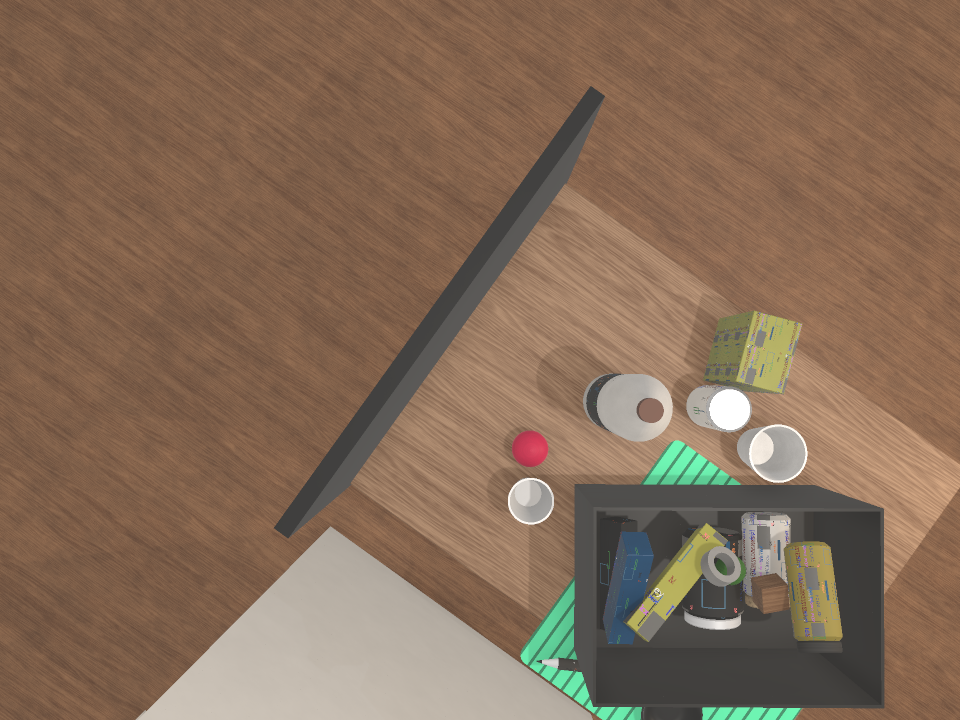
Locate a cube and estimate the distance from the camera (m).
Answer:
(770, 593), 1.110 m

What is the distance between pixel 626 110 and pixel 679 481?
3.814ft

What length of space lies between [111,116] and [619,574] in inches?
69.31

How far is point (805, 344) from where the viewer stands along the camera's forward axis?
6.823 feet

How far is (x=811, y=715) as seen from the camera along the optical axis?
6.775ft

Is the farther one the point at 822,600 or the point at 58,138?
the point at 58,138

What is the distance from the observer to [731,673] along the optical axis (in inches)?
46.01

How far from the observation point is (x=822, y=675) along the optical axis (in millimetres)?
1162

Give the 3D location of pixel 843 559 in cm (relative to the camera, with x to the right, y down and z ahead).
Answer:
(52.5, 28.8, 117.2)

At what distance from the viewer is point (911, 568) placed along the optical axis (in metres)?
2.070

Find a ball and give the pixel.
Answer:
(529, 448)

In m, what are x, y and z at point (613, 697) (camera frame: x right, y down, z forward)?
(0.178, 0.449, 1.081)

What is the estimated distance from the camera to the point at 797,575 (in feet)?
3.575

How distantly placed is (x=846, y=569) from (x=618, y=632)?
338mm

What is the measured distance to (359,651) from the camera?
148.7 centimetres

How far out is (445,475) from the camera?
1286mm

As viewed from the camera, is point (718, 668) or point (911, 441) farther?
point (911, 441)

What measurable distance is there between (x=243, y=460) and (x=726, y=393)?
1344 mm

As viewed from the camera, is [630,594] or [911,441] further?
[911,441]
